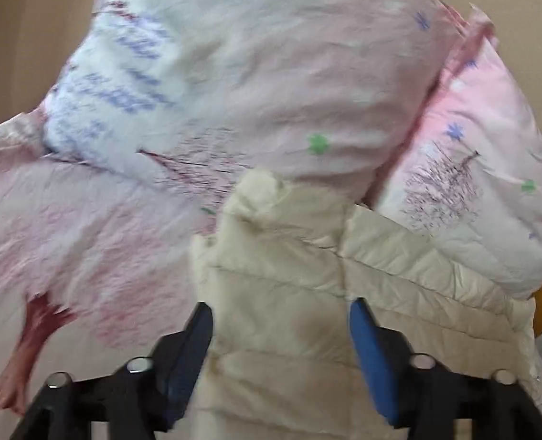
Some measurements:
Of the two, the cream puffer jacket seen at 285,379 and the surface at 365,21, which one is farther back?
surface at 365,21
